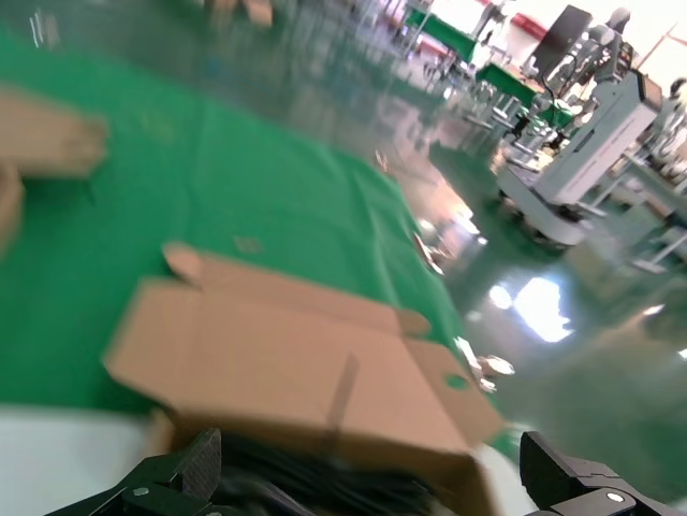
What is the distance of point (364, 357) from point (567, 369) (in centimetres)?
230.5

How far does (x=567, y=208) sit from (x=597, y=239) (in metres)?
1.286

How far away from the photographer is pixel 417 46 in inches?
262.74

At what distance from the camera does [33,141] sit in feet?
1.407

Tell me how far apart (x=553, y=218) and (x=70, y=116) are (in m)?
3.250

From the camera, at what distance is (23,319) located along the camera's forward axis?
1.030 feet

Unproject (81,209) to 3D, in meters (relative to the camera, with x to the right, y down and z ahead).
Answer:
(-0.266, -0.052, 0.419)

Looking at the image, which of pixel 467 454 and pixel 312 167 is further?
pixel 312 167

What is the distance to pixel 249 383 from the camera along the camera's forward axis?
0.306 metres

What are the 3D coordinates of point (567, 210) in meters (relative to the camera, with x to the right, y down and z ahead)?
(1.750, -0.399, 3.304)

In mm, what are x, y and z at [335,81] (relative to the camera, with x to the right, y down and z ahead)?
(-104, -1794, 4196)

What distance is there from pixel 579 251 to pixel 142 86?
4.102m

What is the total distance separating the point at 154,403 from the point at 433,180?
11.281 feet

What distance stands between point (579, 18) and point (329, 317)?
614.0cm

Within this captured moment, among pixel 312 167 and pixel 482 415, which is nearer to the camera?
pixel 482 415

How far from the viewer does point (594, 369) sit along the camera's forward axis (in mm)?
2440

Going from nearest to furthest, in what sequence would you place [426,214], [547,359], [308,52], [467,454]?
[467,454], [547,359], [426,214], [308,52]

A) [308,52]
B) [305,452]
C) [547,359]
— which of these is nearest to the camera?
[305,452]

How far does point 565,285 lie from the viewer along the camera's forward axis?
3161 millimetres

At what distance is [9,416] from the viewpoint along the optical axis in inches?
10.32

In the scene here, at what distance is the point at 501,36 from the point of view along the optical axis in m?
6.452

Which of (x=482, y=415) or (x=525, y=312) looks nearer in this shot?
(x=482, y=415)

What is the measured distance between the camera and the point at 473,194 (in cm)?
377.4
